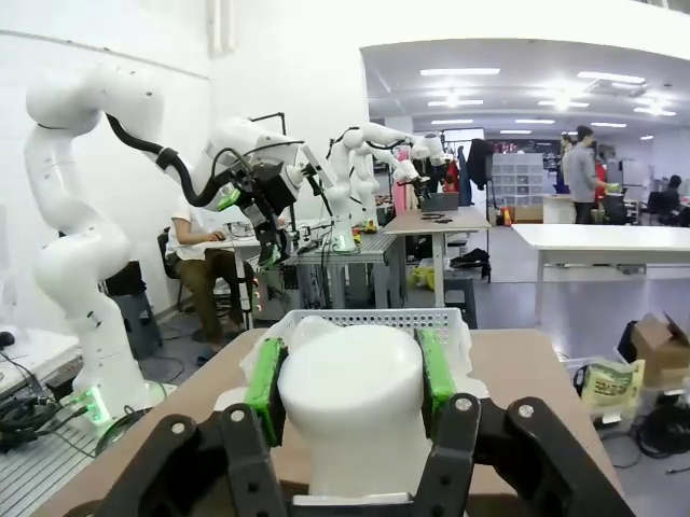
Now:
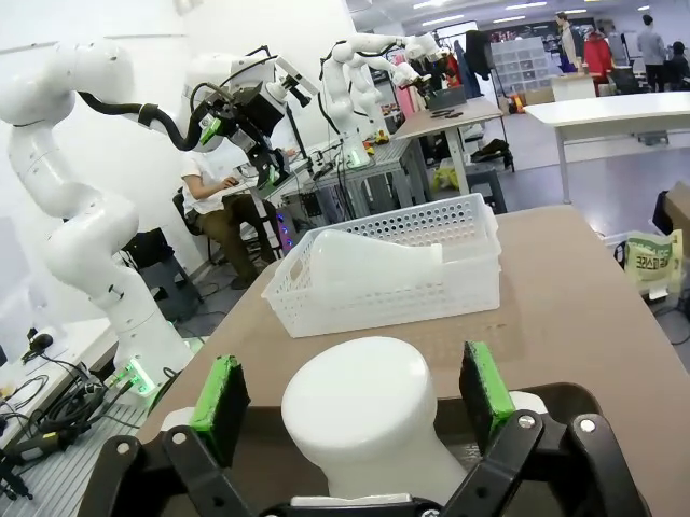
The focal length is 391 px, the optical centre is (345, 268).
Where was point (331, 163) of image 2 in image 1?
[317, 241]
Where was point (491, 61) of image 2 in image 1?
[489, 172]
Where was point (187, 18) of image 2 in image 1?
[216, 63]
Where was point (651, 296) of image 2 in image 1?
[604, 420]
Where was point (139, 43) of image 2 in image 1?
[164, 74]
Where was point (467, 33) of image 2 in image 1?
[473, 141]
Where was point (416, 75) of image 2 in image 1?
[416, 175]
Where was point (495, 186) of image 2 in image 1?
[469, 295]
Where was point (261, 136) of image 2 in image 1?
[271, 214]
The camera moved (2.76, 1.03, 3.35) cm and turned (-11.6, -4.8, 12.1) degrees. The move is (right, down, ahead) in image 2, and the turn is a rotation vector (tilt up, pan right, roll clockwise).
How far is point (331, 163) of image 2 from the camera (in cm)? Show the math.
Match in image 1: (317, 241)
Lens distortion: small
With the camera's turn undone = (317, 241) rotated by (11.6, 4.8, -12.1) degrees = (336, 163)
Disparity in x = 336 − 331 = 5 px, too small to triangulate
Depth by eye ≈ 228.5 cm
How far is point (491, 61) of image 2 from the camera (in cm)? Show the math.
Match in image 1: (489, 172)
Lens distortion: too large to triangulate
Depth by eye ≈ 338.6 cm
